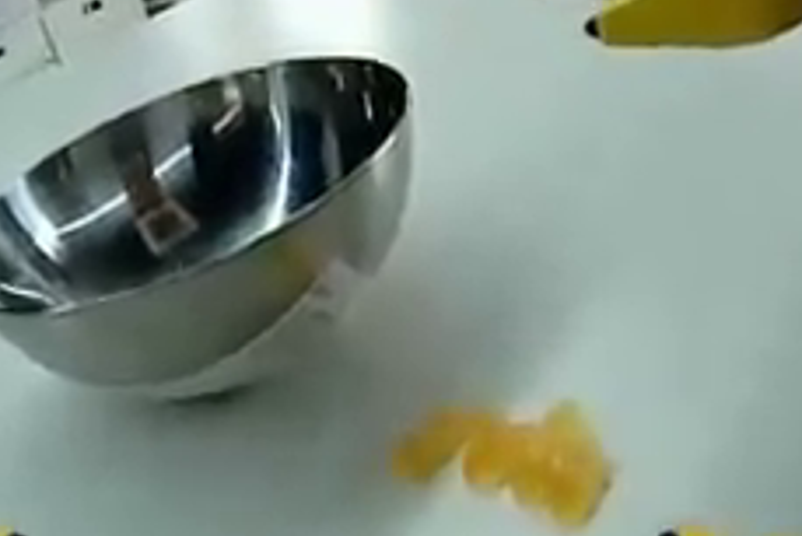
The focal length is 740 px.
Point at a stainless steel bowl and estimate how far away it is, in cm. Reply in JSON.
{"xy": [162, 289], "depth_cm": 20.8}
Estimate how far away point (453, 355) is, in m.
0.275
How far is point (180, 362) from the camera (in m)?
0.228
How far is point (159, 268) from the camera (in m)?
0.322
